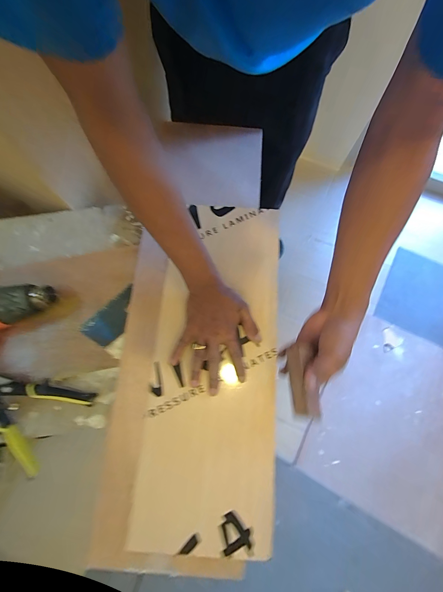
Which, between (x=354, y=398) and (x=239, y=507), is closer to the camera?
(x=239, y=507)

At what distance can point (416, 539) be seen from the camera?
85.7 centimetres

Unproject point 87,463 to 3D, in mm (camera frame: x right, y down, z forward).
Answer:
(-549, 687, 1036)

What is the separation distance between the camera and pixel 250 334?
436 mm

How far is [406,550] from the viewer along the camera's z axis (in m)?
0.847

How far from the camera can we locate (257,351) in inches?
17.57

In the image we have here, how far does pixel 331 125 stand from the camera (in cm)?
119.7

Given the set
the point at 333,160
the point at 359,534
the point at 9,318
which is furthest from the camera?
the point at 333,160

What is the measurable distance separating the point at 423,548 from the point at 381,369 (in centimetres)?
57.6

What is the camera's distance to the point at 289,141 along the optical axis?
23.31 inches

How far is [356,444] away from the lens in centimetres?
95.3

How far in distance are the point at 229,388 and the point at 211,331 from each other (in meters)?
0.102

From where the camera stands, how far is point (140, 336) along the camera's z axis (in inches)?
17.59

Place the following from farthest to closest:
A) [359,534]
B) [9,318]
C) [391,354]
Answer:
[391,354] → [359,534] → [9,318]

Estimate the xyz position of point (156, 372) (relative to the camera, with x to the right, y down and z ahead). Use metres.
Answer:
(-0.111, 0.131, 0.434)

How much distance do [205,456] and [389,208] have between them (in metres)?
0.446

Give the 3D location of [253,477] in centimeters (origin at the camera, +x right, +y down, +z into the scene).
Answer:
(4.9, 27.7, 38.6)

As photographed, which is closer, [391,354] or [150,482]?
[150,482]

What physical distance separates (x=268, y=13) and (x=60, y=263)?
504mm

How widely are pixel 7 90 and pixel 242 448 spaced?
65.8cm

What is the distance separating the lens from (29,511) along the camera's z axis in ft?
2.922

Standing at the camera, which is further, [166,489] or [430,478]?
[430,478]

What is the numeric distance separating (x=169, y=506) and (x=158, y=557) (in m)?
0.065
